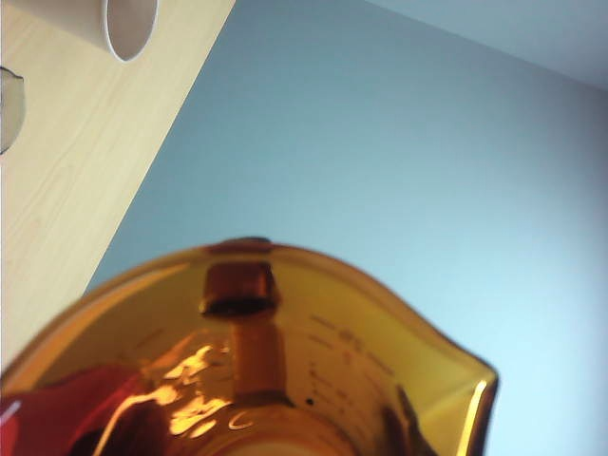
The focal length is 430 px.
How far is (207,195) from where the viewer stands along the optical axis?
0.706 meters

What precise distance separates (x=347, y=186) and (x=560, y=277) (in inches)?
15.46

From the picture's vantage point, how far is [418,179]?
2.504ft

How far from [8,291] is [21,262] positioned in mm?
31

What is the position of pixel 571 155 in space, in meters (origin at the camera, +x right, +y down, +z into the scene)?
(0.483, -0.131, 0.801)

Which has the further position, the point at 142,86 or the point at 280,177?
the point at 280,177

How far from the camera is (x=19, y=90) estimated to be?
0.898 feet

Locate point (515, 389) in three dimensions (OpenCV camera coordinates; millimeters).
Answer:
(323, 255, 682)

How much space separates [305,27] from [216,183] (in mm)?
362

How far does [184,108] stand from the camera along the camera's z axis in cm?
74.7

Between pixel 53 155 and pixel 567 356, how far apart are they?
780mm

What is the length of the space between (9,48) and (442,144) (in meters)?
0.658

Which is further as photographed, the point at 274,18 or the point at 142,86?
the point at 274,18

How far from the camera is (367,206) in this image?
0.739m

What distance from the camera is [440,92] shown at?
32.24 inches

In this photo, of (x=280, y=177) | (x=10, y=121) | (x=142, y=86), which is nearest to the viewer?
(x=10, y=121)

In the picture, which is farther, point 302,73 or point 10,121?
point 302,73

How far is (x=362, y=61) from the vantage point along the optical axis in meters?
0.820

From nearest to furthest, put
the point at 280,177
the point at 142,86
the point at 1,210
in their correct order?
the point at 1,210
the point at 142,86
the point at 280,177

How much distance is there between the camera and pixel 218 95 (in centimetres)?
76.4

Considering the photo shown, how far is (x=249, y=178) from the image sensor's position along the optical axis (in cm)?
72.7

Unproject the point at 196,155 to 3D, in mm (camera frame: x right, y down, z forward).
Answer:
(-189, -119, 723)

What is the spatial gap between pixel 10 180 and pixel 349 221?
47.9 centimetres
